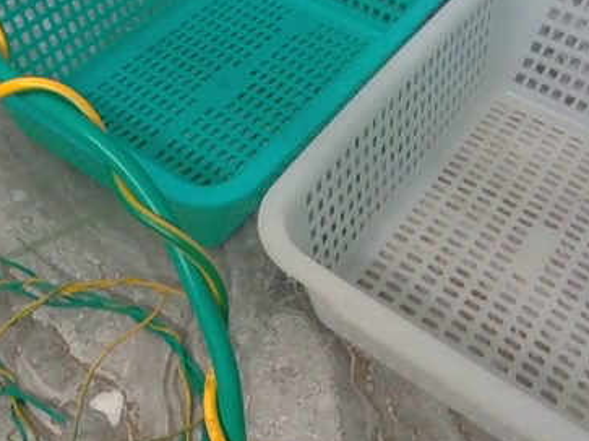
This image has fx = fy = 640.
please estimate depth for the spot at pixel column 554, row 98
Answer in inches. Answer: 20.8
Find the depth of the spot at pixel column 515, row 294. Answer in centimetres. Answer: 42.6
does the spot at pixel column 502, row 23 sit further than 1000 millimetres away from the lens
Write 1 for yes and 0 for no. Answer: 0
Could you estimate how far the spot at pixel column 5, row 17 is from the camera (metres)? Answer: 0.438
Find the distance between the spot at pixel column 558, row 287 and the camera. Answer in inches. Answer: 17.0
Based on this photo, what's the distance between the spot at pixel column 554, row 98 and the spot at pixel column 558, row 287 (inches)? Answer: 6.9
